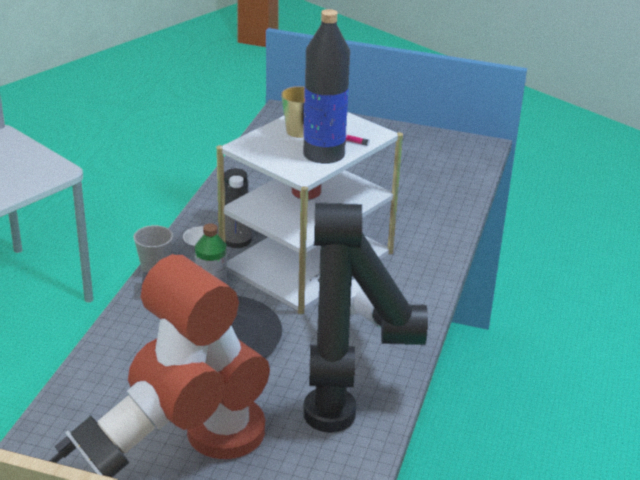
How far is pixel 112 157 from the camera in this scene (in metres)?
4.21

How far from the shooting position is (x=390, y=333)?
2059mm

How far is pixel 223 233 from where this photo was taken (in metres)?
2.44

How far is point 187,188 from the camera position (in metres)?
4.04

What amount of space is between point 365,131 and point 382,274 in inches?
20.28

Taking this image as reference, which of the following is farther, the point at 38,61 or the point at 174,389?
the point at 38,61

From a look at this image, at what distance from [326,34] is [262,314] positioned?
60.2 centimetres

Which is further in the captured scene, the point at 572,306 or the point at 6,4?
the point at 6,4

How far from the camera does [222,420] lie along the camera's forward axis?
2.00m

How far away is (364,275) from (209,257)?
0.50m

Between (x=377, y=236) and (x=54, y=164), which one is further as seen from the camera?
(x=54, y=164)

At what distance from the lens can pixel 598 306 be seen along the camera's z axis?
3.53 metres

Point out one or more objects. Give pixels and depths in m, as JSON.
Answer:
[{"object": "bottle", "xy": [212, 253], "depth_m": 2.357}]

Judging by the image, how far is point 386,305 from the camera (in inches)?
79.57

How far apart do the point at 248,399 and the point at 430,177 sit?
3.551 ft

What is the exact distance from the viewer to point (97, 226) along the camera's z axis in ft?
12.53

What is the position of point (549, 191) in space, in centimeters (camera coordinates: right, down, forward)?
(84.4, -17.8, 410.8)

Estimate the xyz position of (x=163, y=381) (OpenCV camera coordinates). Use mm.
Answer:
(-251, 227, 1793)
